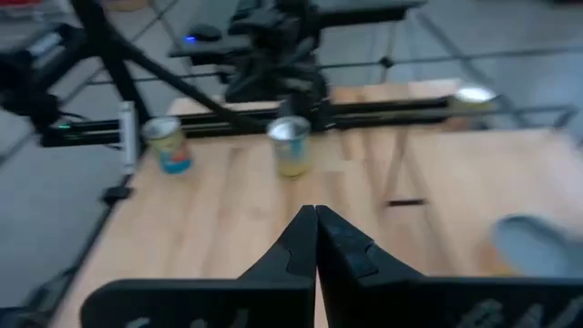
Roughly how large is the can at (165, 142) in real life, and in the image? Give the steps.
Actual size ~ 11.3 cm
Edge pixels: (158, 118), (175, 173)
Apparent size = sqrt((175 - 158)**2 + (173 - 118)**2) = 58 px
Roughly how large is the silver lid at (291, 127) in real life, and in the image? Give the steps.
Actual size ~ 7.4 cm
Edge pixels: (267, 130), (309, 125)
Apparent size = sqrt((309 - 267)**2 + (130 - 125)**2) = 42 px
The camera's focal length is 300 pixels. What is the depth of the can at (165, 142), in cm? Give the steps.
Depth = focal length * actual size / apparent size = 300 * 11.3 / 58 = 58.4 cm
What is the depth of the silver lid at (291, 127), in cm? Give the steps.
Depth = focal length * actual size / apparent size = 300 * 7.4 / 42 = 52.9 cm
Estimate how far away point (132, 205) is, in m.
0.546
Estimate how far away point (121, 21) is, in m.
3.889
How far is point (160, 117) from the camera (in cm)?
57.5
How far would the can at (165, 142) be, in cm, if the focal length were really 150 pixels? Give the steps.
Depth = focal length * actual size / apparent size = 150 * 11.3 / 58 = 29.2 cm
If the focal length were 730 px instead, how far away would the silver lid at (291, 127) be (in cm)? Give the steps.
Depth = focal length * actual size / apparent size = 730 * 7.4 / 42 = 128.6 cm
